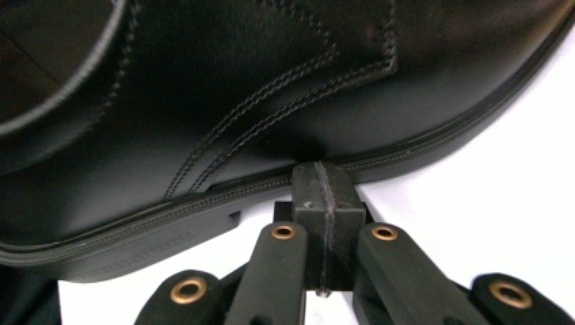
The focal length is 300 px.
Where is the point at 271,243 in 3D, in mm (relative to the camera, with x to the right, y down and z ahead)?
(-3, 19, 68)

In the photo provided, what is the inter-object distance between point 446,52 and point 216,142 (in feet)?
0.269

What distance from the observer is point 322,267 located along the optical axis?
81 mm

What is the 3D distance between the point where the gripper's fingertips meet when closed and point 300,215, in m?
0.037

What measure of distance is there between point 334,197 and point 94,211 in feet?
0.245

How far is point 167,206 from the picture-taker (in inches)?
3.79

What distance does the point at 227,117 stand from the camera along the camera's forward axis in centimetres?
7.6

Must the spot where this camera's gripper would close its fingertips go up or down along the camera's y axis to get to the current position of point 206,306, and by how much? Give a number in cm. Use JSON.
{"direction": "down", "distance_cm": 2.0}

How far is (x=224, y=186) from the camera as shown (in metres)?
0.100

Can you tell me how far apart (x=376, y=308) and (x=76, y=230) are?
0.309 feet

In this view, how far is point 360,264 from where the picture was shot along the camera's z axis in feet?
0.235

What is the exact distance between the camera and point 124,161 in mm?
96

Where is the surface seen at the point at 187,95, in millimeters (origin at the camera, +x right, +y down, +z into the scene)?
(-29, -19, 85)

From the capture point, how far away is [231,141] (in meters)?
0.083

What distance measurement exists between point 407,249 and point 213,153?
56 millimetres

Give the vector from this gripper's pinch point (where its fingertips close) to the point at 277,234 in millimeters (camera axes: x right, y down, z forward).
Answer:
(-11, 11, -40)

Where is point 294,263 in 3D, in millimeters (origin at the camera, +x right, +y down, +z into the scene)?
(2, 21, 61)

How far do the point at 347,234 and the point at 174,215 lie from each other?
56 millimetres

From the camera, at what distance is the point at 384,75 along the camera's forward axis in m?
0.077

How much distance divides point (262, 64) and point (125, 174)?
0.214 feet

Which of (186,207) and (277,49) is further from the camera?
(186,207)

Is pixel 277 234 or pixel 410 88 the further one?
pixel 410 88

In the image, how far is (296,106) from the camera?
0.259ft

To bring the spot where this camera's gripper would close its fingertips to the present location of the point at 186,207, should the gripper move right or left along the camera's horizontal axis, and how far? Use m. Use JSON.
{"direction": "left", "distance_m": 0.042}

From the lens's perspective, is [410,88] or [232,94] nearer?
[232,94]
